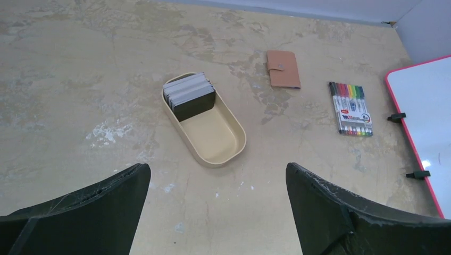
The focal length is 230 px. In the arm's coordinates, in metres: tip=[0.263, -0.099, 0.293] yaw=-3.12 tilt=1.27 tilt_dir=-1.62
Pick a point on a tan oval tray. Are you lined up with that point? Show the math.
Tan oval tray: at (211, 133)
Going straight down, the gripper lands at: (184, 208)
Error right in the image ≈ 0.041 m
Error up in the image ≈ 0.145 m
Image right, in the arm's axes = (cos(yaw), sin(yaw)) = (cos(-3.12), sin(-3.12)) = (-1.000, -0.022)
Image up, in the arm's axes = (-sin(yaw), cos(yaw)) = (0.022, -1.000)
Move = error right × image right + error up × image up = 0.041 × (-1.000, -0.022) + 0.145 × (0.022, -1.000) = (-0.038, -0.146) m
Target = tip + move = (0.263, -0.099) + (-0.038, -0.146) = (0.225, -0.245) m
Distance to move = √((-0.038)² + (-0.146)²) = 0.151 m
Lined up (within 0.02 m)? 0.151 ≥ 0.02, so no
